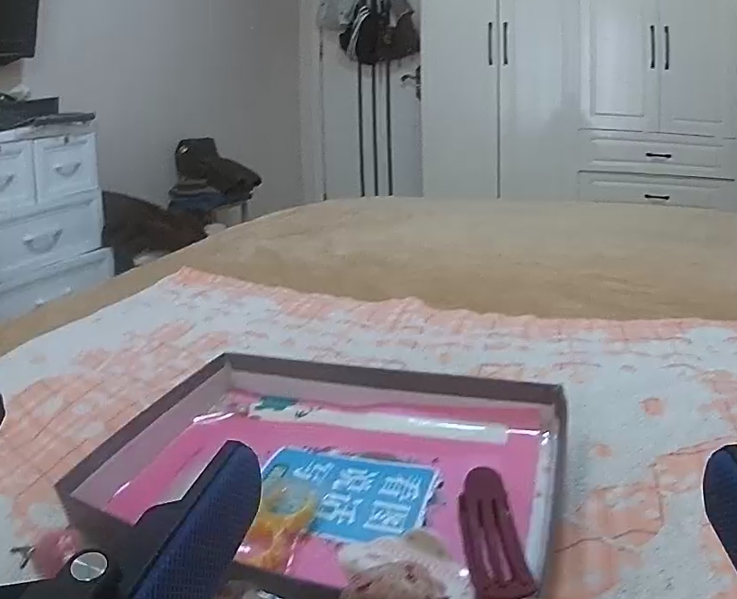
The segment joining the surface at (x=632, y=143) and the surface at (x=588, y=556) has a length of 2.495m.
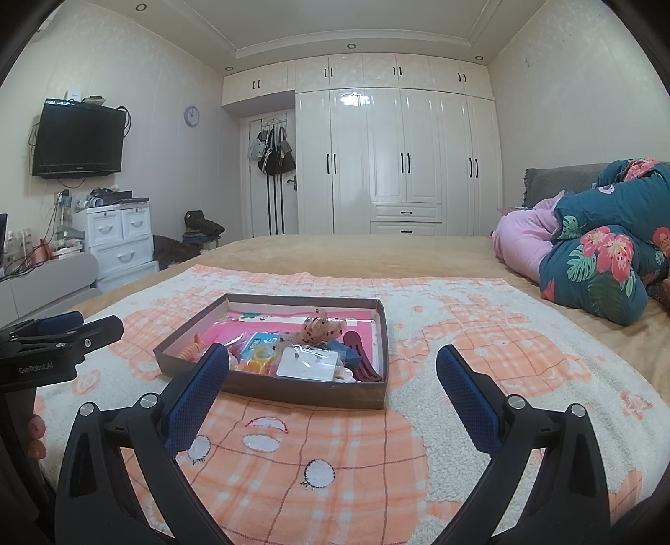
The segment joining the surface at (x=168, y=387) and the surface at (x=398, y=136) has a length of 2.870m.
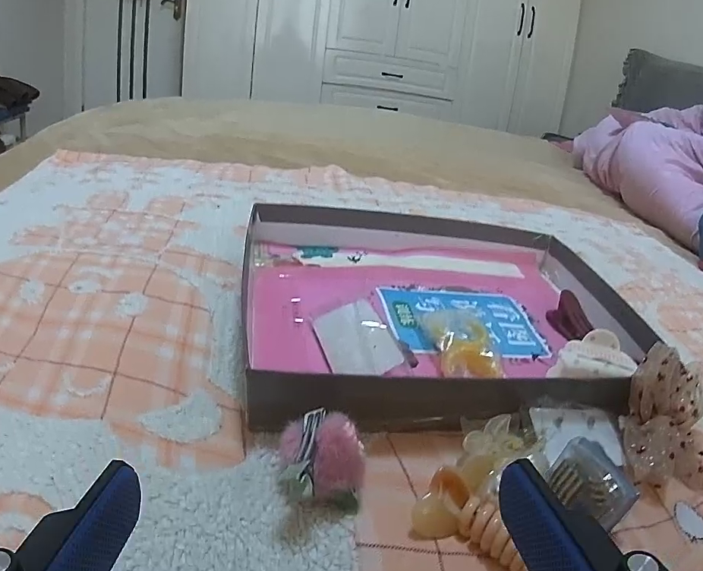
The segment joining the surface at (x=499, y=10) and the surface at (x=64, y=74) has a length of 2.854m.
